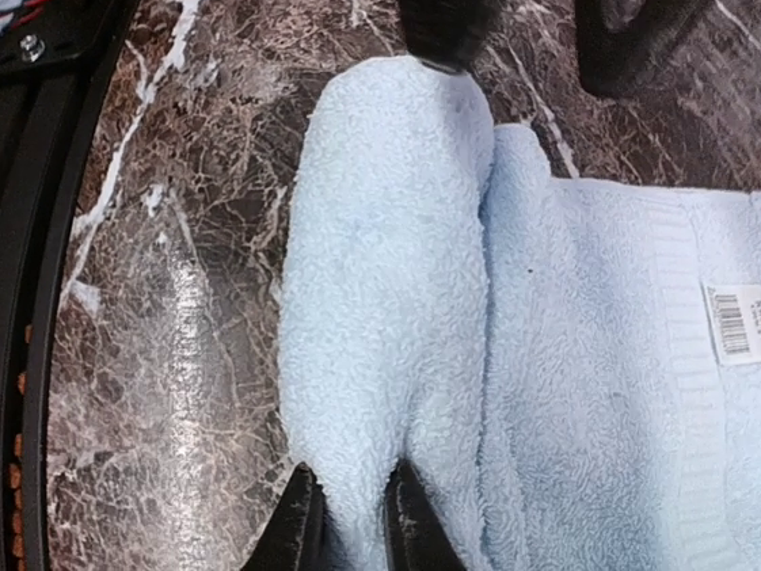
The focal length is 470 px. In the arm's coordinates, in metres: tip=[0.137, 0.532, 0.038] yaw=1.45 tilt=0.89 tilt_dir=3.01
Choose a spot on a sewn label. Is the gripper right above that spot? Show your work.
Sewn label: pixel (748, 319)
Going straight down, the gripper lands at: (352, 477)
Gap right in the image ≈ 0.144 m
Gap up in the image ≈ 0.037 m
Image right, in the arm's axes = (cos(yaw), sin(yaw)) = (cos(1.45), sin(1.45)) = (0.121, 0.993)
Image up, in the arm's axes = (-sin(yaw), cos(yaw)) = (-0.993, 0.121)
Move = gap right · image right + gap up · image up = 0.144 · (0.121, 0.993) + 0.037 · (-0.993, 0.121) = (-0.019, 0.147) m
Target = tip + move = (0.137, 0.532) + (-0.019, 0.147) = (0.118, 0.679) m
Distance to move = √((-0.019)² + 0.147²) = 0.148 m
Lined up (within 0.02 m)? 0.148 ≥ 0.02, so no
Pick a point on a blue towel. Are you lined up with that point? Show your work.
Blue towel: pixel (585, 414)
Going straight down, the gripper lands at: (352, 477)
Gap right in the image ≈ 0.066 m
Gap up in the image ≈ 0.014 m
Image right, in the arm's axes = (cos(yaw), sin(yaw)) = (cos(1.45), sin(1.45)) = (0.121, 0.993)
Image up, in the arm's axes = (-sin(yaw), cos(yaw)) = (-0.993, 0.121)
Move = gap right · image right + gap up · image up = 0.066 · (0.121, 0.993) + 0.014 · (-0.993, 0.121) = (-0.006, 0.067) m
Target = tip + move = (0.137, 0.532) + (-0.006, 0.067) = (0.131, 0.599) m
Distance to move = √((-0.006)² + 0.067²) = 0.067 m
Lined up (within 0.02 m)? 0.067 ≥ 0.02, so no
